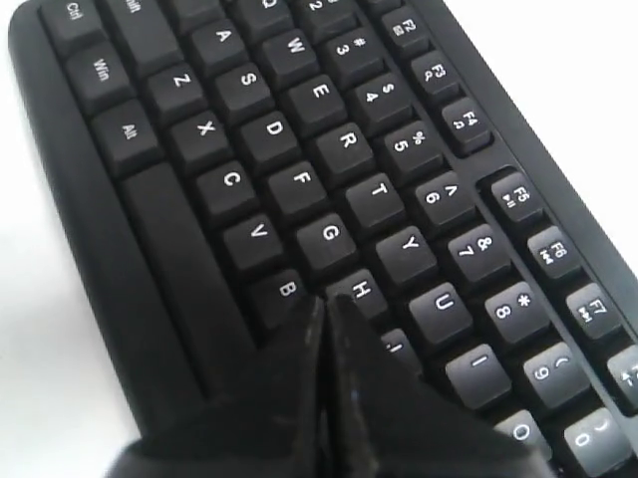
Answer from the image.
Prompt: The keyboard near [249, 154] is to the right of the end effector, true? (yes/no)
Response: no

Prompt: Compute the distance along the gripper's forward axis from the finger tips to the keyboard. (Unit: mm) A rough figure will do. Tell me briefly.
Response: That'd be 46 mm.

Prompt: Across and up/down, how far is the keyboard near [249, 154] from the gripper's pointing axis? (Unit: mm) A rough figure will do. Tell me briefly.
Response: You'd move 22 mm to the left and 40 mm up.

